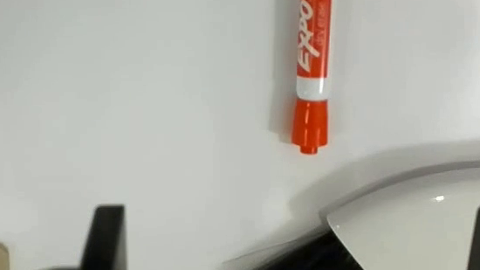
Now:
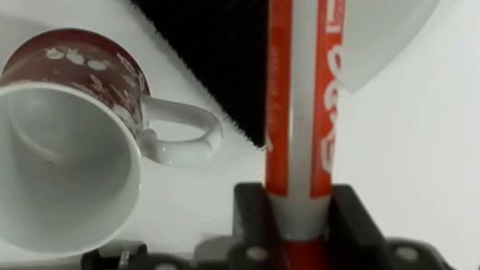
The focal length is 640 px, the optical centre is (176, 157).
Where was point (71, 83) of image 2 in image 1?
out of view
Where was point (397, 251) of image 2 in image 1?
on the gripper
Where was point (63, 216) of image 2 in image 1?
out of view
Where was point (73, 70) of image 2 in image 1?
out of view
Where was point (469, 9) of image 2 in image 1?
out of view
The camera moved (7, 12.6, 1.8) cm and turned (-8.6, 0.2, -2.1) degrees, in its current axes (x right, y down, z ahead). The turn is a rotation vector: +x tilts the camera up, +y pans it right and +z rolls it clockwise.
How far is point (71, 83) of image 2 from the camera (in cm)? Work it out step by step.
In image 1: out of view, so can't triangulate
Depth ~ 27.6 cm
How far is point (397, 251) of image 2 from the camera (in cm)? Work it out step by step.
In image 1: it moves with the camera, so can't triangulate
Depth ~ 12.9 cm
